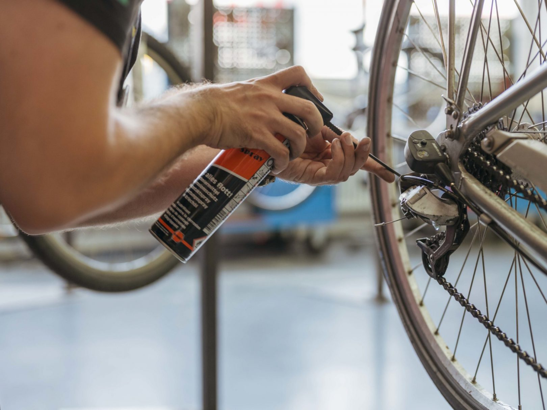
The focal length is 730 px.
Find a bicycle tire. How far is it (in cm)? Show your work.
Location: (98, 269)
Edge pixels: (89, 289), (173, 54)
Apparent size = sqrt((173 - 89)**2 + (289 - 54)**2) = 250 px
Physical size ~ 55.3 cm
Distance = focal length * physical size / apparent size = 730 * 55.3 / 250 = 161.5 cm
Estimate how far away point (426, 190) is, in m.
0.98
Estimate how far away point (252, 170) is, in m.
0.97
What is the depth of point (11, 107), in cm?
83.3
